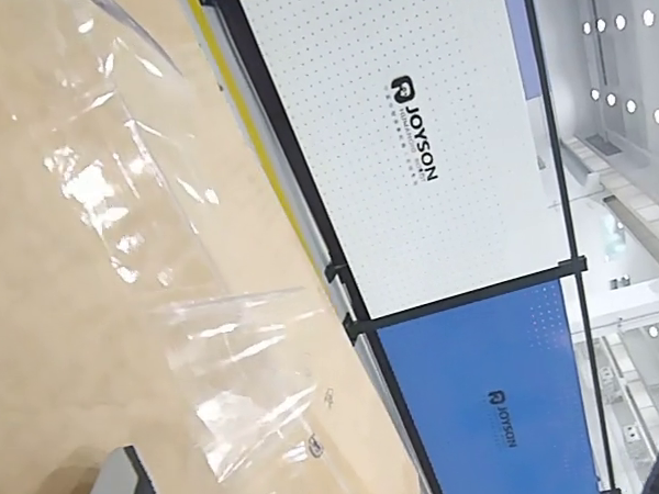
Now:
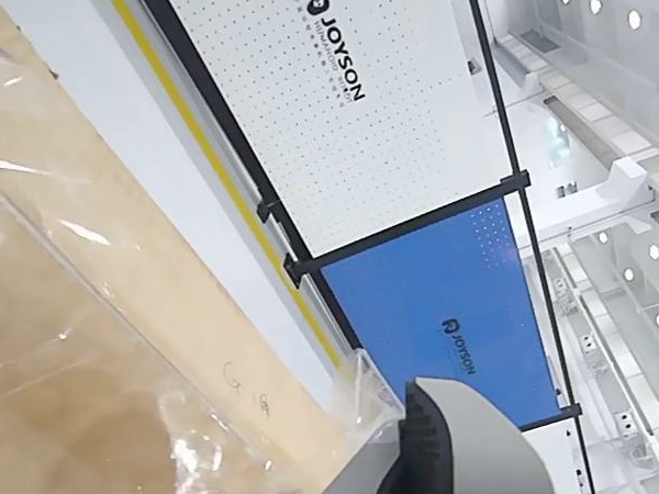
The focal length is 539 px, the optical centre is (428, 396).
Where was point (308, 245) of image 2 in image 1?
[368, 307]
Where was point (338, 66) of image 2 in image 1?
[416, 149]
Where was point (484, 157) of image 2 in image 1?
[544, 244]
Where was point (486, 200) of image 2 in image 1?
[542, 280]
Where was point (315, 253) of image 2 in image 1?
[374, 314]
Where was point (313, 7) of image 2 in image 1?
[400, 96]
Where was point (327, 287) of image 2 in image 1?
[381, 347]
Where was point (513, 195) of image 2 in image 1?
[570, 279]
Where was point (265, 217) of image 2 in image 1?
[331, 278]
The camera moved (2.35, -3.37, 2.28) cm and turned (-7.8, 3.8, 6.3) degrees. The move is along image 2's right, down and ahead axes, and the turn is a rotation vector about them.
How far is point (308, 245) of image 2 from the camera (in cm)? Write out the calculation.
Same point in image 1: (368, 307)
Lens distortion: small
Corrected for the turn = (368, 307) rotated by (7.8, -3.8, -6.3) degrees = (315, 238)
Parallax in x = 315 - 308 = 7 px, too small to triangulate
Estimated depth ~ 255.9 cm
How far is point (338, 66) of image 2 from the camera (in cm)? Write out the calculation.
Same point in image 1: (416, 149)
Lens distortion: too large to triangulate
Estimated depth ~ 203.5 cm
